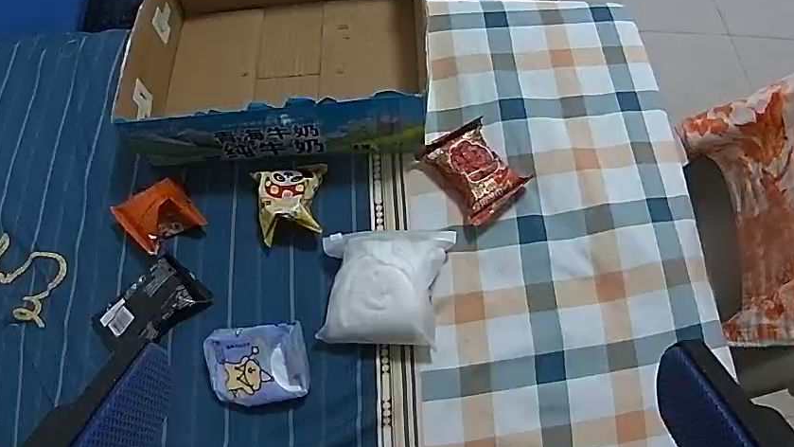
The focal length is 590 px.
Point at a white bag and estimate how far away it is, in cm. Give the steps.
Location: (379, 299)
Endpoints: (384, 343), (388, 232)
Size in the image = sqrt((388 - 384)^2 + (343 - 232)^2) = 111 px
True size: about 10.4 cm
Depth = focal length * true size / size in the image = 590 * 10.4 / 111 = 55.3 cm
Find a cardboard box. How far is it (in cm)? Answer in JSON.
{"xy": [289, 46], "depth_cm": 71.7}
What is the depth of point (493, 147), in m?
0.64
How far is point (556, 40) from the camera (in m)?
0.71
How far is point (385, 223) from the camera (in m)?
0.61
